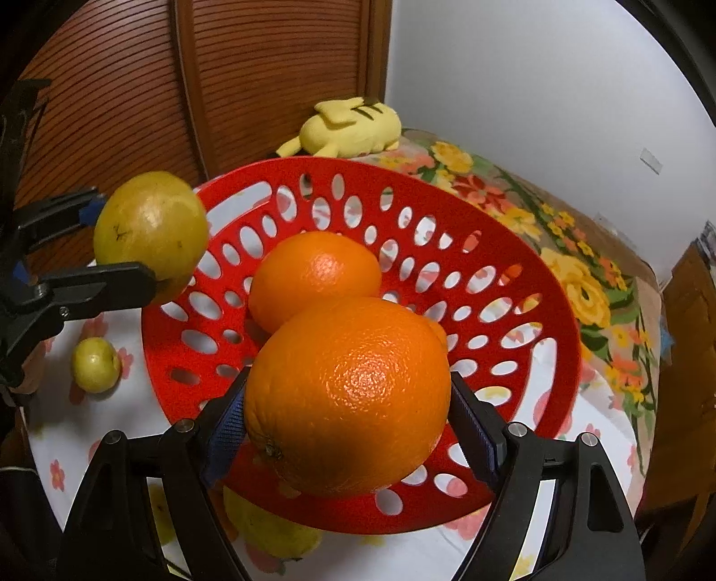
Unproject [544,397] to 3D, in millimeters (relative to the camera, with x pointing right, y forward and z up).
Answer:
(172, 188, -90)

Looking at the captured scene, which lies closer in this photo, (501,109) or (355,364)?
(355,364)

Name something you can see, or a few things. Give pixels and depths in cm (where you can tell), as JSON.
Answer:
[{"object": "small green fruit", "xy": [96, 365]}, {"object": "wooden slatted door", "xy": [134, 104]}, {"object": "red basket", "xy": [514, 286], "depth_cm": 16.4}, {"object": "big orange", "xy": [348, 395], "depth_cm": 7.5}, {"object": "yellow fruit", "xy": [269, 533]}]

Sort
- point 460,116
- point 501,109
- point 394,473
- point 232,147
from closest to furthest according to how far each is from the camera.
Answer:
point 394,473 < point 232,147 < point 501,109 < point 460,116

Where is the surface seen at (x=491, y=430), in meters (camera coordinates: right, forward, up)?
(0.043, 0.070, -0.041)

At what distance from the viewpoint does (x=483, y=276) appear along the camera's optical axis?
217 millimetres

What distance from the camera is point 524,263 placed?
0.519ft

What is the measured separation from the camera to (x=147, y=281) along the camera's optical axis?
0.261ft

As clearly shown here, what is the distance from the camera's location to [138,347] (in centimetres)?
20.1

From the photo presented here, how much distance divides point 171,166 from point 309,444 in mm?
851

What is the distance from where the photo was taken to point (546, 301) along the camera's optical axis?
5.36 inches

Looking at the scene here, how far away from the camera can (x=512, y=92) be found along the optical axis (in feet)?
3.785

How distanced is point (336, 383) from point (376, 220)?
17.8 centimetres

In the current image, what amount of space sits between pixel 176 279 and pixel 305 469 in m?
0.087

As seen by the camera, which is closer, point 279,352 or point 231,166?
point 279,352

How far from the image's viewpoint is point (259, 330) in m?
0.200

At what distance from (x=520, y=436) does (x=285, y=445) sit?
0.233ft

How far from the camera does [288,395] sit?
0.077 m
